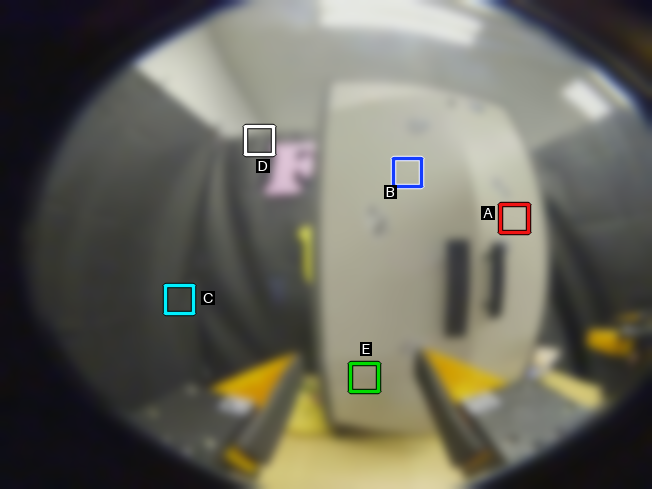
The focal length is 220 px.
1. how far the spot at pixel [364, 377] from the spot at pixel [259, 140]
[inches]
49.6 inches
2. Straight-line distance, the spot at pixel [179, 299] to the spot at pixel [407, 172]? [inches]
Roughly 37.8 inches.
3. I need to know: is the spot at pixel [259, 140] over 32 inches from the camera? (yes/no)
yes
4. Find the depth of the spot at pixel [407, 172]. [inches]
Somewhere near 12.5 inches.
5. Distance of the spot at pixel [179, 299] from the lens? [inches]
Estimated at 29.4 inches.
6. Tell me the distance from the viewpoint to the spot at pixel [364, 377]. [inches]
12.8 inches, roughly.
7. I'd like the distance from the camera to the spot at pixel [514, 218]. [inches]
It's 13.3 inches away.
